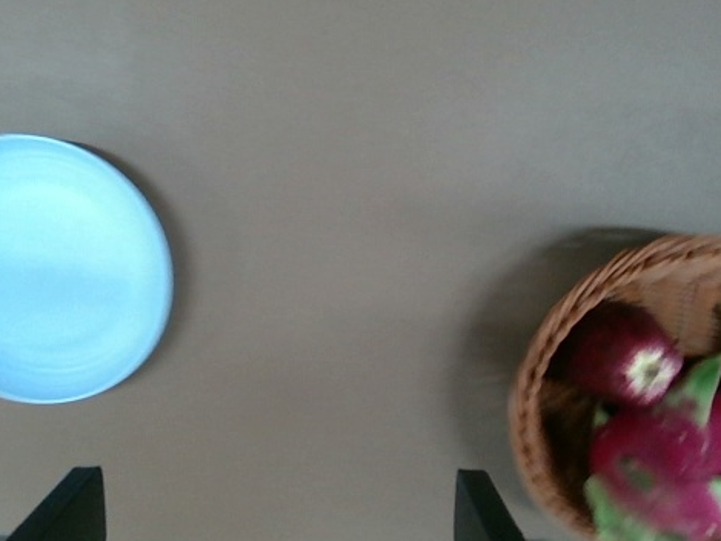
distance from camera to pixel (540, 103) (inches): 17.5
pixel (452, 66) distance to camera (inches): 17.1
distance from pixel (609, 117) to pixel (323, 49) (inches): 8.5
pixel (609, 117) depth (inches): 17.7
depth reading for pixel (323, 49) (inches): 16.7
camera range to pixel (402, 397) (inches): 19.0
camera range to pixel (608, 13) (inches): 17.1
